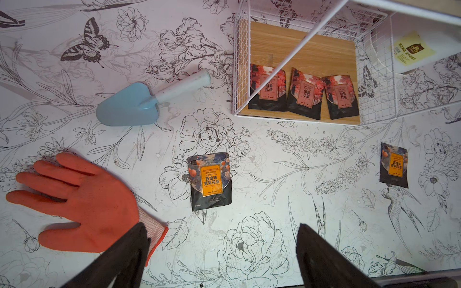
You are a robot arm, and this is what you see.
Operator: To blur out the whole blue trowel for privacy, which half of the image should I blur, left or right?
Robot: Left
Operator: Which way, left or right, should you tell someone standing in front of the camera and facing it to turn so the orange rubber glove is straight ahead?
Robot: Right
Operator: Trimming the picture strip by strip from its bottom, does the whole blue trowel survive longer than the orange rubber glove?
Robot: Yes
Operator: To tow the whole blue trowel toward the nearer side edge of the picture, do you pull it right?
Robot: No
